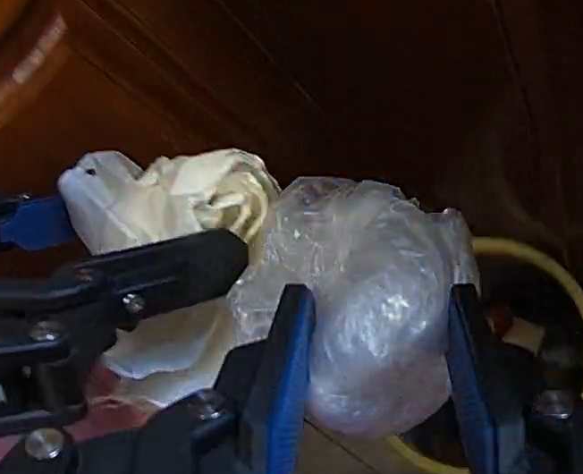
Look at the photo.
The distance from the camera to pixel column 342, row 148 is 591 mm.
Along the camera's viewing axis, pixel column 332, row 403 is 124 mm out.
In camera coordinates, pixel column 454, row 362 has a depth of 105 mm.
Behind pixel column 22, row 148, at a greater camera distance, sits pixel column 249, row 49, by 100 mm.
